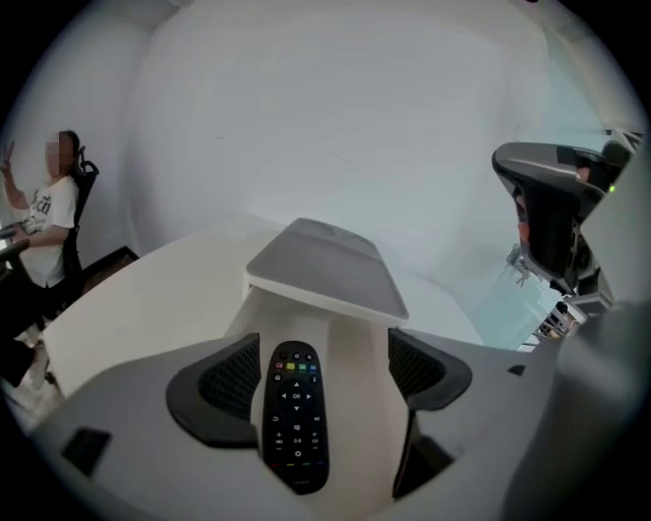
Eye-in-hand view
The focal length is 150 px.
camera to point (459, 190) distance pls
14.8 inches
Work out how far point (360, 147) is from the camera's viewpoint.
14.9 inches
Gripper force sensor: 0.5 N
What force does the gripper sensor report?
0.5 N
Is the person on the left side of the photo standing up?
No, the person is sitting in a chair.
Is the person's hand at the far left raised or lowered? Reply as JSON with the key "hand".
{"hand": "raised"}
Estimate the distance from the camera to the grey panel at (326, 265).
8.4 inches
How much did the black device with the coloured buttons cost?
The photo can't tell us what it cost.
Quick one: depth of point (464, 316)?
15.7 inches
